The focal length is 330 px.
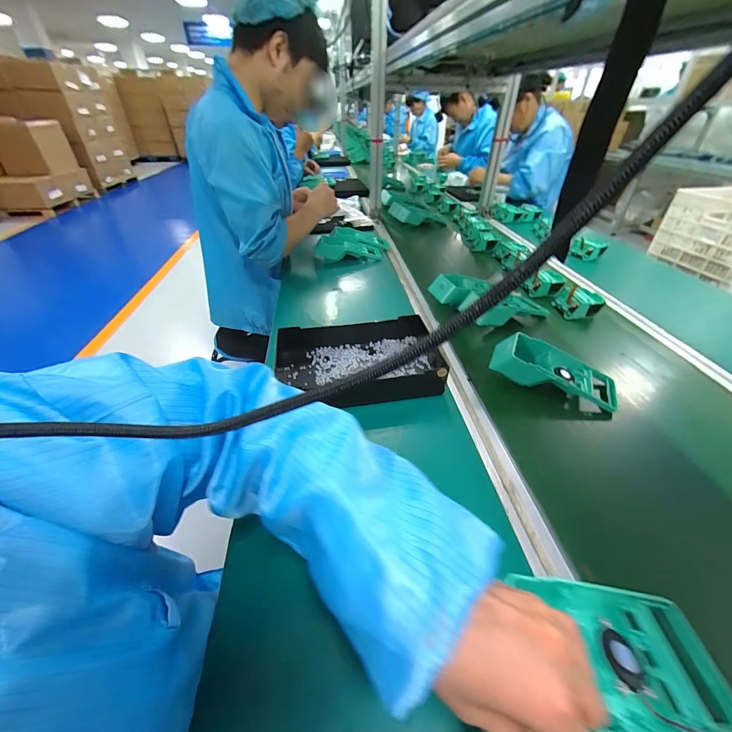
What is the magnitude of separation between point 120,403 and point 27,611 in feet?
0.35

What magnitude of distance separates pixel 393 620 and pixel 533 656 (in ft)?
0.23

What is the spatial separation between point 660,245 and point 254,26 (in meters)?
1.83

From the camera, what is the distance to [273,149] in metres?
0.79

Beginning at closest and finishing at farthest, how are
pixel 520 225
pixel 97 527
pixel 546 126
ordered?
pixel 97 527 < pixel 520 225 < pixel 546 126

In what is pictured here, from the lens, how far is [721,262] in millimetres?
1371

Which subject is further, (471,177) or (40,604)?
(471,177)

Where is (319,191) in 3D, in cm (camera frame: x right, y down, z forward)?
(-13.6, -50.4, 95.8)

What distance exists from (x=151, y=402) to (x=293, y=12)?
1.00 metres

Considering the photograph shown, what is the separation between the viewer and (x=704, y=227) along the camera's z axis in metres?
1.43

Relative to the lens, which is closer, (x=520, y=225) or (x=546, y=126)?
(x=520, y=225)

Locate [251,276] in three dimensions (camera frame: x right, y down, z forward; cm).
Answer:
(-32.0, -25.1, 92.2)

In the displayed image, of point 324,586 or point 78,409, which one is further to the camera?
point 324,586

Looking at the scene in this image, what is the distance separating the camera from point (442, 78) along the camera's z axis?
3.537ft

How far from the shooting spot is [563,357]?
1.827ft

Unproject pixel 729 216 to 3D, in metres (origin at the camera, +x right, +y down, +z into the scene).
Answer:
(1.490, -0.612, 1.358)

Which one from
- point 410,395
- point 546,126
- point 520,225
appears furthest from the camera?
point 546,126

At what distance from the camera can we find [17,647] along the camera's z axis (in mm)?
154

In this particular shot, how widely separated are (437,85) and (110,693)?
153.2 cm

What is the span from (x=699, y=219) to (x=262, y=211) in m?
1.82

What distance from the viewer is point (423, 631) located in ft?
0.53

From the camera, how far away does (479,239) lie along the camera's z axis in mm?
1041

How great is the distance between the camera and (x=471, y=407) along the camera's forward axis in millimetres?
492
